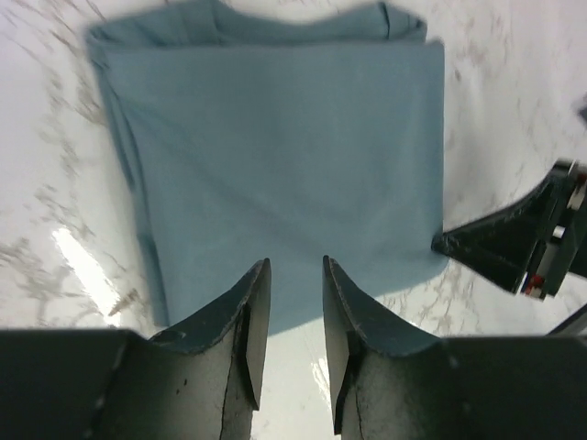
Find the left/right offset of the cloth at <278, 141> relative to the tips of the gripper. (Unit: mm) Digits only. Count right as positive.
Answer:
-13
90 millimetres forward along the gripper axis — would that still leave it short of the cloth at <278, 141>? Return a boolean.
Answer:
true
